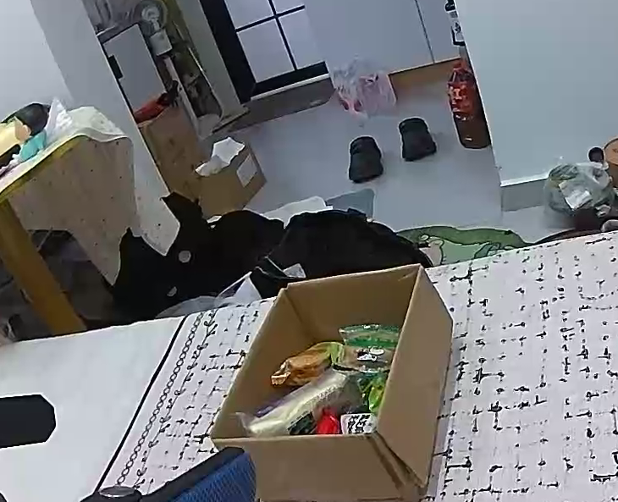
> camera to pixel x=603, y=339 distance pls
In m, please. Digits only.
0.525
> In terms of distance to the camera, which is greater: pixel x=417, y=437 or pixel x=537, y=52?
pixel x=537, y=52
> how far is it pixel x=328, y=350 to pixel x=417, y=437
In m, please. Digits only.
0.174
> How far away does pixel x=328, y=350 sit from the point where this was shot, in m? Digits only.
0.634
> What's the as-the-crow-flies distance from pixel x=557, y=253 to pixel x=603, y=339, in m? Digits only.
0.151
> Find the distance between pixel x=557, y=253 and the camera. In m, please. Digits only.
0.654
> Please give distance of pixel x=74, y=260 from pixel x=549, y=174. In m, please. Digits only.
1.339
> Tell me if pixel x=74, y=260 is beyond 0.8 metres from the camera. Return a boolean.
true
